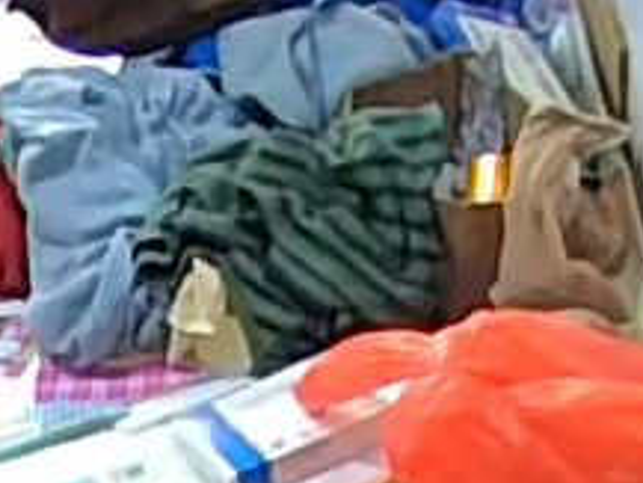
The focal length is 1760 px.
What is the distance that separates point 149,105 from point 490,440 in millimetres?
542

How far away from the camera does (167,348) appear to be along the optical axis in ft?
3.803

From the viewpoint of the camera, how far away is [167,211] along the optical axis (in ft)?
3.780

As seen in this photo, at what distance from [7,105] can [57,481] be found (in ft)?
1.167

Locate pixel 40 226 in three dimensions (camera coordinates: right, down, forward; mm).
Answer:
(-194, -10, 1200)

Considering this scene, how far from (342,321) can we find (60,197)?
238 millimetres

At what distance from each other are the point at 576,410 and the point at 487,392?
43 mm

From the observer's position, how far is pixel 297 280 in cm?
109.7

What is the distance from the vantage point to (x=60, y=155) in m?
1.230

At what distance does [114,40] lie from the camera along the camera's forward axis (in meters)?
1.463

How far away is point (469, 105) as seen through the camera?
4.207 feet

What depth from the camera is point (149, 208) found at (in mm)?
1207

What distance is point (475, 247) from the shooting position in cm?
109.4

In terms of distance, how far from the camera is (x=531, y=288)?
3.626 ft

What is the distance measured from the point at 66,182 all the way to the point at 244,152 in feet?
0.417

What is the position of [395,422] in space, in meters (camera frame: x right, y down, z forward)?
(0.035, 0.087, 0.852)

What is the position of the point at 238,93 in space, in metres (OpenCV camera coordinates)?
(-0.064, -0.113, 1.338)
